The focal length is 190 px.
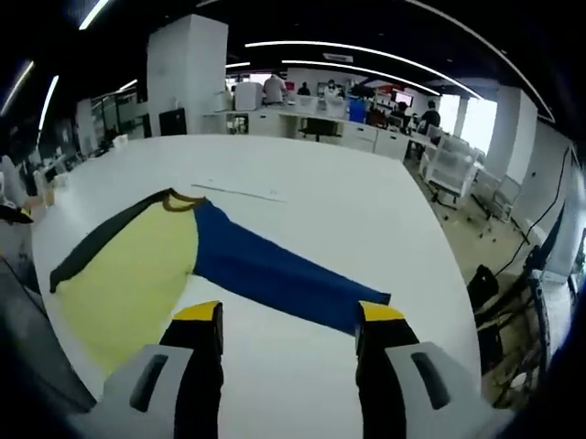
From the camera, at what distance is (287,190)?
515 millimetres

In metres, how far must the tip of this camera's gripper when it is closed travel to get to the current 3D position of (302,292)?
0.149

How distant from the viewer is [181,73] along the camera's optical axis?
186.8 cm

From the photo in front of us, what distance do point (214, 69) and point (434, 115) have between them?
4.373 metres

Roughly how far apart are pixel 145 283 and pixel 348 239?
0.386 meters

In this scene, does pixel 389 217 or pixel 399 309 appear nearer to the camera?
pixel 399 309

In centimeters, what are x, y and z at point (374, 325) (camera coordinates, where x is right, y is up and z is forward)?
(4.1, -5.0, 7.7)

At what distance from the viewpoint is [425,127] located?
10.084 ft

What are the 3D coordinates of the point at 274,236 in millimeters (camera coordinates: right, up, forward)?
(-29, -30, 369)

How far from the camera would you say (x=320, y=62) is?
4991 mm

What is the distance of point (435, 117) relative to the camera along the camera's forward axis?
2.829 meters

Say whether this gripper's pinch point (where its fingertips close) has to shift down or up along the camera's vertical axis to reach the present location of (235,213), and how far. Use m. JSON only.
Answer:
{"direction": "up", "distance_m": 0.071}

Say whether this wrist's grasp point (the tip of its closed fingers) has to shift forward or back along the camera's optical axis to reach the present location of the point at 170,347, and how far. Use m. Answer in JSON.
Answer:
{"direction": "back", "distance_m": 0.072}

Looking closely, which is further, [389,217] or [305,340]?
[389,217]

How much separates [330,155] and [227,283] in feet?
2.233

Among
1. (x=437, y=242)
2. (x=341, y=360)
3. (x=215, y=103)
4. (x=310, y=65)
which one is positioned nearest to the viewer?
(x=341, y=360)

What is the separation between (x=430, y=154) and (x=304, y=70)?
20.609 ft

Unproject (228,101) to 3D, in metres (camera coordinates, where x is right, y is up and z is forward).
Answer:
(-0.833, 1.628, 2.210)

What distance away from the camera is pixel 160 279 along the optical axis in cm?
26.0

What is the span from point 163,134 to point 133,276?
9.395 ft

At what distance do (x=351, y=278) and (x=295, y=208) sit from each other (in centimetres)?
21.7

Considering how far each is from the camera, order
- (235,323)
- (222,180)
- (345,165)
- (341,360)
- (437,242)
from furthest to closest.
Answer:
(345,165), (222,180), (437,242), (235,323), (341,360)

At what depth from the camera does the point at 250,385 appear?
0.524ft

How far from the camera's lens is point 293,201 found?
0.471 meters

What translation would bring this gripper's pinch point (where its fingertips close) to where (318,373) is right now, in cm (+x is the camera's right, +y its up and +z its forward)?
(2.3, -12.7, 4.8)

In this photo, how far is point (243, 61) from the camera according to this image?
495.0cm

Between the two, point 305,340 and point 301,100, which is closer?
point 305,340
